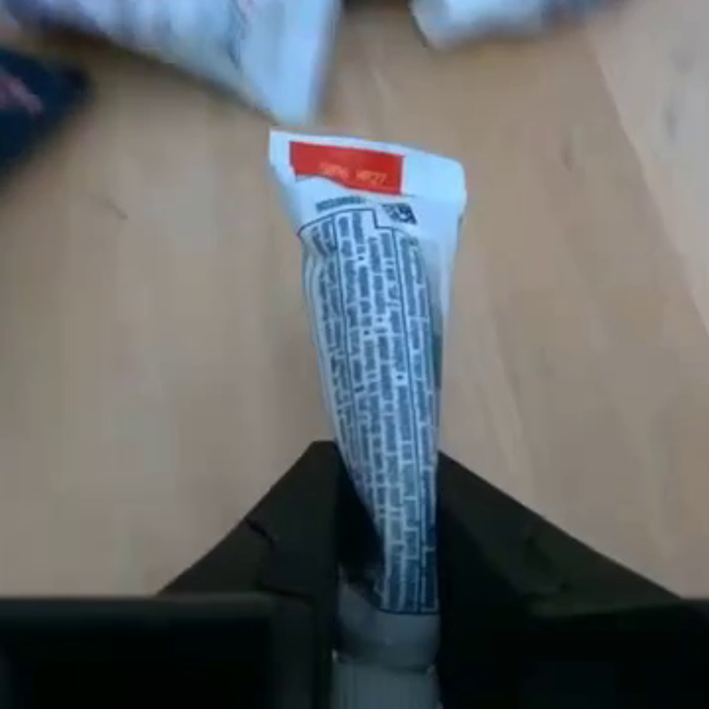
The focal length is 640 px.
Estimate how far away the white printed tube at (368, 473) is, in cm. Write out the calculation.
Real size ~ 7.9 cm
Edges: (368, 142), (368, 662)
Size in the image = 662 - 142 = 520 px
Distance = focal length * real size / size in the image = 640 * 7.9 / 520 = 9.7 cm
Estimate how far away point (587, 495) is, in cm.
12.4
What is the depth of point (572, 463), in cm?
12.7
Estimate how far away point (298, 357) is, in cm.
13.3
